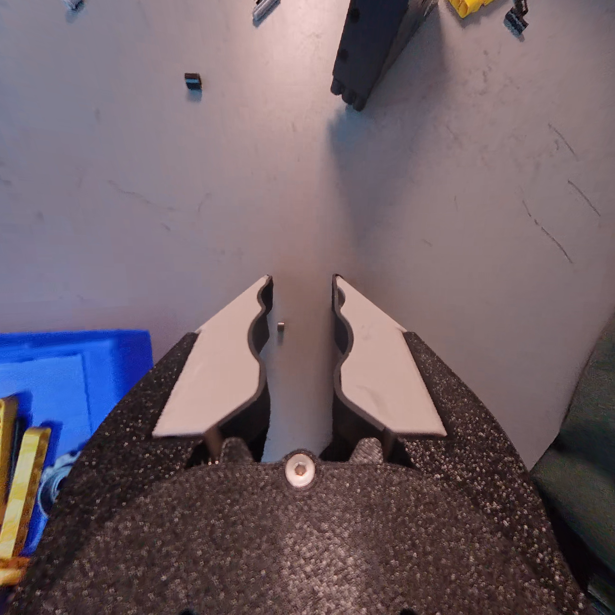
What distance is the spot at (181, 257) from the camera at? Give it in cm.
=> approx. 15.8 cm
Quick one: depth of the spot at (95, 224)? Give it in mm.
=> approx. 154 mm
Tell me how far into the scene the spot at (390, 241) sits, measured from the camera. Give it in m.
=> approx. 0.168 m
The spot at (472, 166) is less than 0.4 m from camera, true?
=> yes
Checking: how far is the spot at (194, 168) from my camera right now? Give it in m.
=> approx. 0.159 m
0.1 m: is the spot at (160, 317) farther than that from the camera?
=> yes
